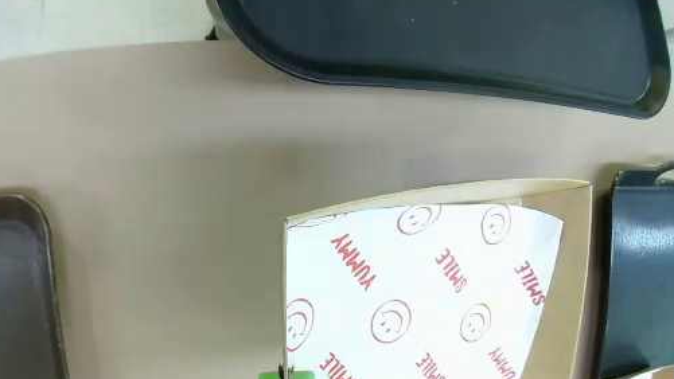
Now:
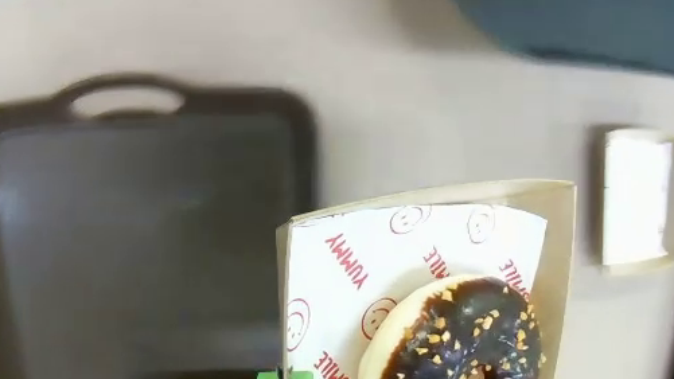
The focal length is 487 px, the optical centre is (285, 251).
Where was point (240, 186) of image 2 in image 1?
out of view
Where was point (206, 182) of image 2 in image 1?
out of view
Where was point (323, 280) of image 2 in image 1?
moved
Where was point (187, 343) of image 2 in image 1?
out of view
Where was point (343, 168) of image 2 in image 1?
[96, 272]
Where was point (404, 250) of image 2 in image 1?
moved
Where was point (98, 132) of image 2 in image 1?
out of view
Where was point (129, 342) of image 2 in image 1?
out of view
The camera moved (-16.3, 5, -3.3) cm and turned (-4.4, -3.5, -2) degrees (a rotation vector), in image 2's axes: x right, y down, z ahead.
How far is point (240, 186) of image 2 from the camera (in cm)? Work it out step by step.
Same point in image 1: out of view, so can't triangulate
Depth ≈ 37.2 cm
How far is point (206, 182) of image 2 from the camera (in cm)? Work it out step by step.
Same point in image 1: out of view, so can't triangulate
Depth ≈ 36.9 cm
